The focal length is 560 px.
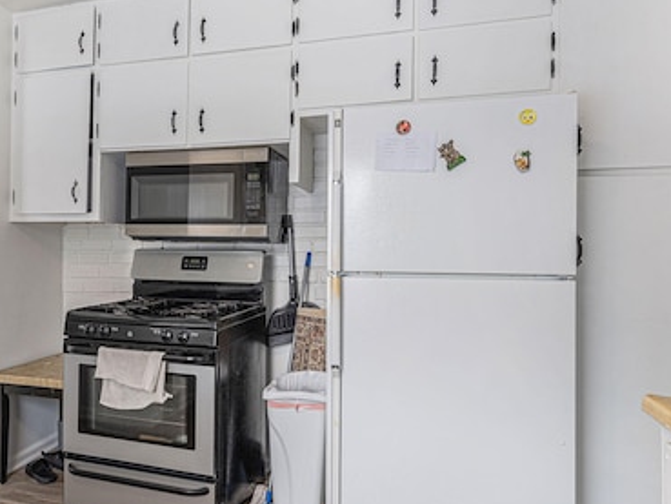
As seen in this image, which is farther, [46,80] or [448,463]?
[46,80]

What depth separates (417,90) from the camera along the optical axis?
2.48 metres

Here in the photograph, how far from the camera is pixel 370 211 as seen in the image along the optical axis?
2.08 meters

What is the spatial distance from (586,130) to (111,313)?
6.92ft

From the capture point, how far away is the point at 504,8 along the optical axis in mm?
2402

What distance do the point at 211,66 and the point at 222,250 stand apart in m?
0.95

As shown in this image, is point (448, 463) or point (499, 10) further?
point (499, 10)

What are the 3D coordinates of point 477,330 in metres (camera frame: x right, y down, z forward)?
(0.47, 0.27, 2.04)

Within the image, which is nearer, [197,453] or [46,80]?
[197,453]

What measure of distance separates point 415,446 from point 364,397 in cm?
24

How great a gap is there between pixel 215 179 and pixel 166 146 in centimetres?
30

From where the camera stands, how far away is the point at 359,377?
6.90 ft

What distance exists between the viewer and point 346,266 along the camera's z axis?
6.89 feet

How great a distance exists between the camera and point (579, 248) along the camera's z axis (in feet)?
7.66

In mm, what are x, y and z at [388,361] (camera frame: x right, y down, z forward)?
(176, 392, 2079)

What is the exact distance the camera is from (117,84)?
274 centimetres

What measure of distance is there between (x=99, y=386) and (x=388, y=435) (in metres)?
1.30

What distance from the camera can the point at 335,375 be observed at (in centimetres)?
212

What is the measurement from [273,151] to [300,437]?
4.38 feet

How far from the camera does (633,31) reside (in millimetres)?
2330

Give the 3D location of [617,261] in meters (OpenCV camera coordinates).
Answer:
(1.04, 0.03, 2.34)
